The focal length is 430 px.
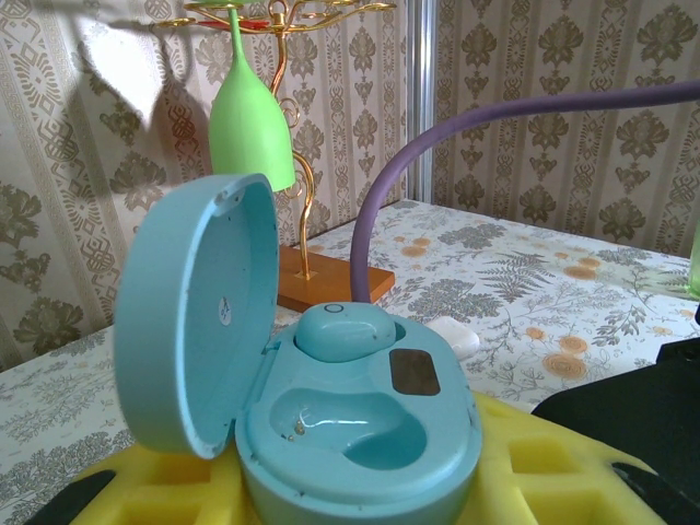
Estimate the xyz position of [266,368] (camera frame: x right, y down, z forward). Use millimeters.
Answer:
(-16, 20, 80)

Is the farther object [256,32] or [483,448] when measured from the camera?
[256,32]

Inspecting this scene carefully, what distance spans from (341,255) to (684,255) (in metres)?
0.534

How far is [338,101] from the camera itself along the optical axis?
2.406ft

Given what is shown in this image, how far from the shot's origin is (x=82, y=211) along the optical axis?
488 mm

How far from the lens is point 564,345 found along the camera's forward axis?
0.448 meters

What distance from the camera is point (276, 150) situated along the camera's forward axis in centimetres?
40.2

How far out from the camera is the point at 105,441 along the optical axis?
36.0 cm

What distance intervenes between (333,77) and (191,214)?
28.40 inches

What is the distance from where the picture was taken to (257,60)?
603 mm

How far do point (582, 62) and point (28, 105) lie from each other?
2.434 feet

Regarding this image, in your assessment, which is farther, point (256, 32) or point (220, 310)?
point (256, 32)

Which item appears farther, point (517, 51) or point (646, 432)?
point (517, 51)

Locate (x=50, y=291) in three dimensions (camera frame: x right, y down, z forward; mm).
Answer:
(-348, 32, 484)

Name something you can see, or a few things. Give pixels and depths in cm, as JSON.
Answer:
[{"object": "blue charging case", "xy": [444, 432], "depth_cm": 6.2}]

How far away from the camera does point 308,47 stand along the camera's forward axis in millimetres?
659

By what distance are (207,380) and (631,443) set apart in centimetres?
9.3

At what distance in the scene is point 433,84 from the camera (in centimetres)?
84.5
